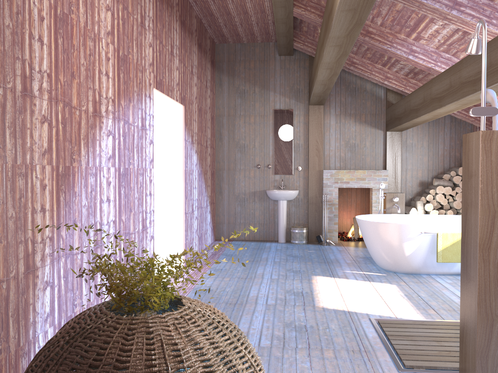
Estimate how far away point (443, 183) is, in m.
7.22
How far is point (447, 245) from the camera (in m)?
5.00
